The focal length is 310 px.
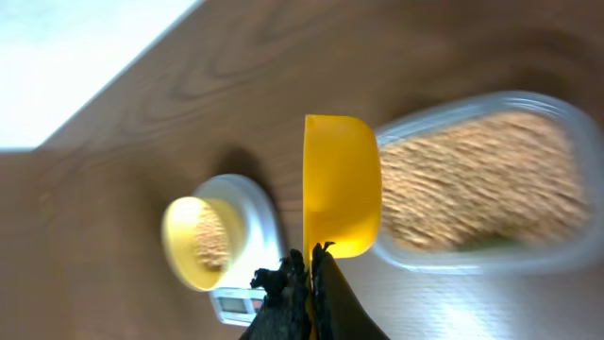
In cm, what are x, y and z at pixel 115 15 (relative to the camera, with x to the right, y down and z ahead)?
(-26.1, -21.8, 43.2)

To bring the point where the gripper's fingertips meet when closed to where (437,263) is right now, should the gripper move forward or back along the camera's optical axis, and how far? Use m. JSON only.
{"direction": "forward", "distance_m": 0.139}

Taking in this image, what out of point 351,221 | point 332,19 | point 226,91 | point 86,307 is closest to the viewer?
point 351,221

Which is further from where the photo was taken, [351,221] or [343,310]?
[351,221]

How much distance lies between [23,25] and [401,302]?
0.591m

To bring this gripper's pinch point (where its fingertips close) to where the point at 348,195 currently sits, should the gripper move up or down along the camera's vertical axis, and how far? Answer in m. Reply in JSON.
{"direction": "up", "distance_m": 0.025}

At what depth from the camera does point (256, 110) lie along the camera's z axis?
0.410 meters

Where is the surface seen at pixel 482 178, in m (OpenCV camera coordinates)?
(0.138, 0.008, 0.228)

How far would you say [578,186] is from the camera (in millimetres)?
195

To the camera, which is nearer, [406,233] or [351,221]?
[351,221]

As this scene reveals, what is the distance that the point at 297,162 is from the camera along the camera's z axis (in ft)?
1.249

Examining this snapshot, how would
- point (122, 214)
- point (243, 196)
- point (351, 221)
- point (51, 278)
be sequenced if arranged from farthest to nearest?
1. point (51, 278)
2. point (122, 214)
3. point (243, 196)
4. point (351, 221)

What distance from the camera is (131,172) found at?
0.608 m

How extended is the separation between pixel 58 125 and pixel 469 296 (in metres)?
0.950

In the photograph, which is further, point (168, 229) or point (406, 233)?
point (168, 229)

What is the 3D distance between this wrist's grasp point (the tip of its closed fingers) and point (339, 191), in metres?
0.035

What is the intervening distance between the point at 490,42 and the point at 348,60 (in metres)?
0.131

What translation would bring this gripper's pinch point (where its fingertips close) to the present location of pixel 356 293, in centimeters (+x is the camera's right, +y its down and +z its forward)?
(6.6, 11.0, 25.9)

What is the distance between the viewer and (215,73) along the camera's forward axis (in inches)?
17.56

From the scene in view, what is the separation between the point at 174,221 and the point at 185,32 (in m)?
0.290

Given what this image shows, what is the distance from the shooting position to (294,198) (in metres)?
0.388

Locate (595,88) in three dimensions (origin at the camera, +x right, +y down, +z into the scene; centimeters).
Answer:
(21.8, -5.9, 22.4)

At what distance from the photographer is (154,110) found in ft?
1.780

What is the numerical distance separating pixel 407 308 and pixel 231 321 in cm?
27.1

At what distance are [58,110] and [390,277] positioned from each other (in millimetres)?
790

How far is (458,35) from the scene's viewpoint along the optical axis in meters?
0.270

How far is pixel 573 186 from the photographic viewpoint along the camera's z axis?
0.200m
